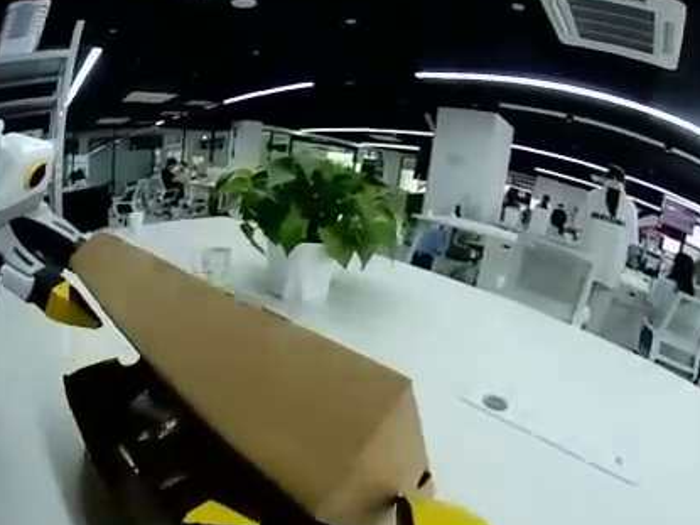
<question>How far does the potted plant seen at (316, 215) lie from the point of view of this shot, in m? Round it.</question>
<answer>0.66 m</answer>
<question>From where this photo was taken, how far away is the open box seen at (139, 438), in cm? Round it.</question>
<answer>22 cm</answer>
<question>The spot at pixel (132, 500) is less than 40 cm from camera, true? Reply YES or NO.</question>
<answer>YES</answer>
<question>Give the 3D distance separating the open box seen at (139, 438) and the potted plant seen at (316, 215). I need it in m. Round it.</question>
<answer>0.50 m</answer>
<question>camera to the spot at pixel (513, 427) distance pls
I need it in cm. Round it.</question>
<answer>40 cm</answer>
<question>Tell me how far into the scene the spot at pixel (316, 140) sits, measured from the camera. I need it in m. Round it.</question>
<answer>6.30 m</answer>
